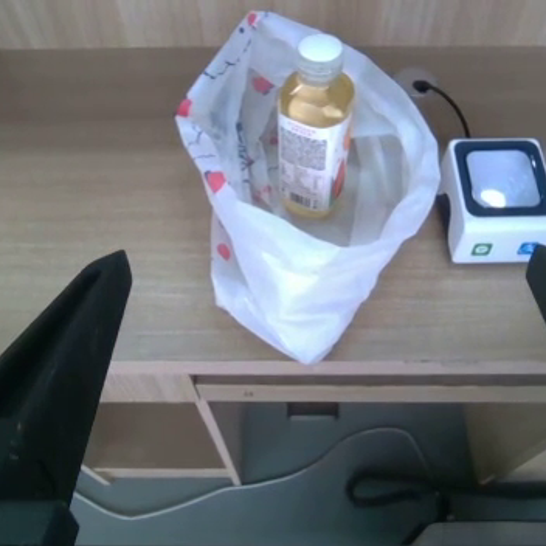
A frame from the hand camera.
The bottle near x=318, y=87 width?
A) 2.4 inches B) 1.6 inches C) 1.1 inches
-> A)
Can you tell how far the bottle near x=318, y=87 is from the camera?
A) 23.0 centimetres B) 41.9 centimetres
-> B)
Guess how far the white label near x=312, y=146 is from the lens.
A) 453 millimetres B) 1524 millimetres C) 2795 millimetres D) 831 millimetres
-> A)
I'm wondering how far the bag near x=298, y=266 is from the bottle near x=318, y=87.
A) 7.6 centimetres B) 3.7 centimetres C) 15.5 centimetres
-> C)
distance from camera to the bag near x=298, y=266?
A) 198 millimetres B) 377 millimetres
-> B)
